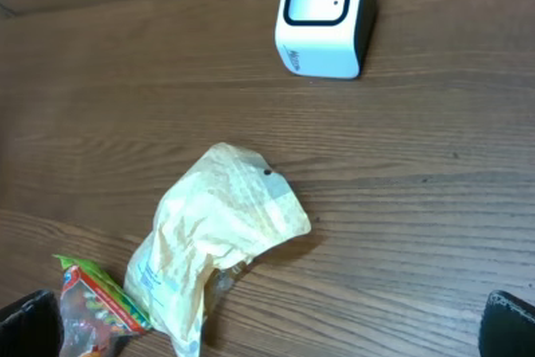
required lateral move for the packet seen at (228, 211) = Left
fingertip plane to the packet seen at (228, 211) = 10.5 inches
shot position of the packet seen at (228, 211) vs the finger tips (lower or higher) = Higher
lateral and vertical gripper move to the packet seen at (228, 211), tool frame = 1.5 inches to the left, 5.5 inches down
